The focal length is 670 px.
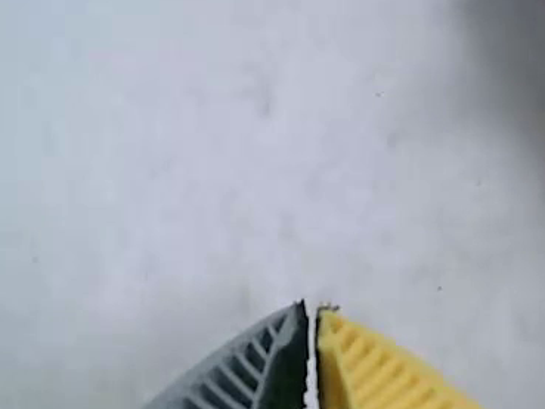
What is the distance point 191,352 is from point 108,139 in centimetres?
8.8

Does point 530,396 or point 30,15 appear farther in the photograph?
point 30,15

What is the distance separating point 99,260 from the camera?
218 millimetres

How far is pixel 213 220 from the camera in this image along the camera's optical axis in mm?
216

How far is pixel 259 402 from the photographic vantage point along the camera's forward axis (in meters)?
0.107

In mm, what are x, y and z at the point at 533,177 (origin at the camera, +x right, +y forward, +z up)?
(80, 197, 8)

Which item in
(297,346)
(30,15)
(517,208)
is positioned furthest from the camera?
(30,15)

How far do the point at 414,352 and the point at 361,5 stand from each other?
0.447 ft

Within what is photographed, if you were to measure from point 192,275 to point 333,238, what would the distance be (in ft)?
0.145

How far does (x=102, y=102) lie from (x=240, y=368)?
0.160 m

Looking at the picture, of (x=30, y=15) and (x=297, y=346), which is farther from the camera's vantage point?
(x=30, y=15)

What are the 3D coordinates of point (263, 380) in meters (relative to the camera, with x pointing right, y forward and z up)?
(-0.001, 0.112, -0.029)

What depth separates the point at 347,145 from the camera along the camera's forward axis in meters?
0.219

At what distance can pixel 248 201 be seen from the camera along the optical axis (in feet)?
0.709

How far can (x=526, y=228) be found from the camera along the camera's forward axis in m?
0.189

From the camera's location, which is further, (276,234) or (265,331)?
(276,234)

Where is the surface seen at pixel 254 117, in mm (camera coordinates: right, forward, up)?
(-6, 234, 30)

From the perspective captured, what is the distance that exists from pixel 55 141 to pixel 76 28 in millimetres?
56

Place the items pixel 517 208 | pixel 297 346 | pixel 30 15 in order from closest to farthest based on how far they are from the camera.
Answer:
pixel 297 346 → pixel 517 208 → pixel 30 15

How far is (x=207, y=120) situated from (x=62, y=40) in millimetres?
79

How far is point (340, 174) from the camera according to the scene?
213 millimetres

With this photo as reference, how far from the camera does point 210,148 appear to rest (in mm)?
231

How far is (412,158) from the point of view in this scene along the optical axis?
210 millimetres
